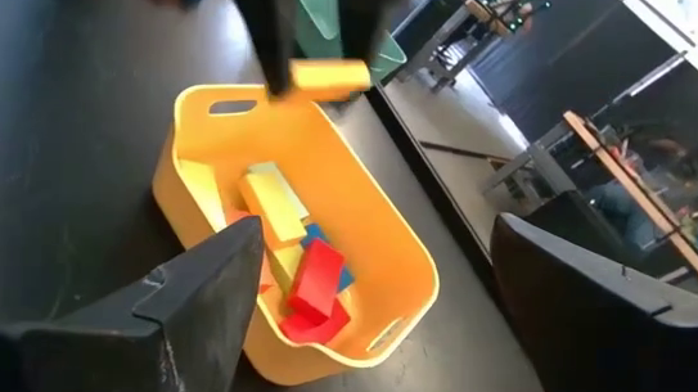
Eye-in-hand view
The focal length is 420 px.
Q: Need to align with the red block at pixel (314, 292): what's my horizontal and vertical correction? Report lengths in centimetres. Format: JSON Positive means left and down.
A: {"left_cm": 3.6, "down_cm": 12.9}
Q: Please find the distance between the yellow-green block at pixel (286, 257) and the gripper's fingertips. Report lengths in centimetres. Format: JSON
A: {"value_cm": 22.2}
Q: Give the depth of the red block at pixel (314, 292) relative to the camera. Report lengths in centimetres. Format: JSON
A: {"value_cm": 29.6}
